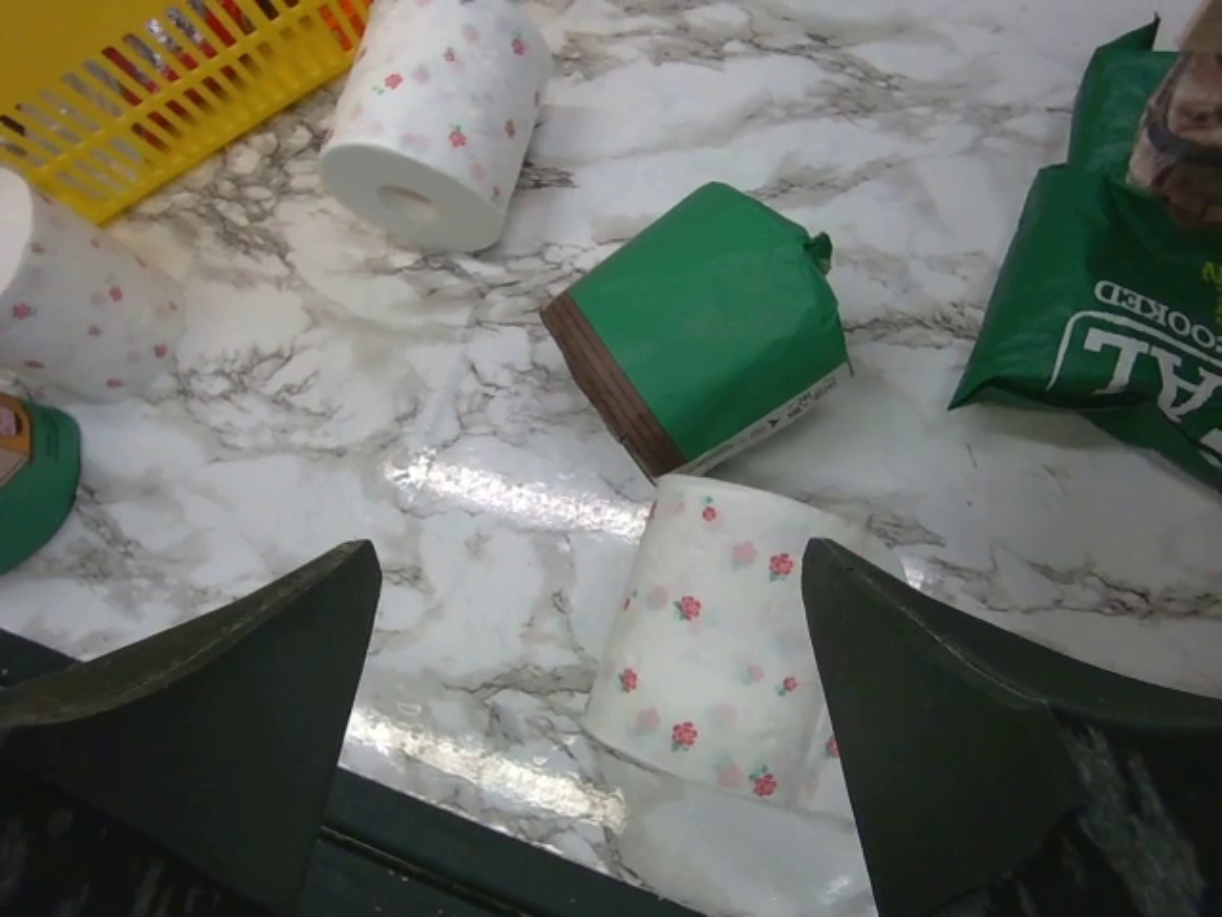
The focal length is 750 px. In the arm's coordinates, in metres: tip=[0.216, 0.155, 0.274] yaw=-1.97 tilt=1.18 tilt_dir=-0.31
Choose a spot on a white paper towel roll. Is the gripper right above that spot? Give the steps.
White paper towel roll: at (440, 104)
Going straight down, the gripper lands at: (688, 627)
Offset right in the picture ≈ -0.121 m
Offset up in the picture ≈ 0.274 m
Picture right, in the arm's axes = (cos(yaw), sin(yaw)) = (cos(-1.97), sin(-1.97)) = (-0.389, -0.921)
Picture up, in the arm's axes = (-sin(yaw), cos(yaw)) = (0.921, -0.389)
Move = offset right * picture right + offset up * picture up = -0.121 * (-0.389, -0.921) + 0.274 * (0.921, -0.389) = (0.299, 0.005) m
New position = tip + move = (0.216, 0.155) + (0.299, 0.005) = (0.515, 0.160) m
Distance to move = sqrt(0.299^2 + 0.005^2) = 0.299 m
Lined up (within 0.02 m)? 0.299 >= 0.02, so no
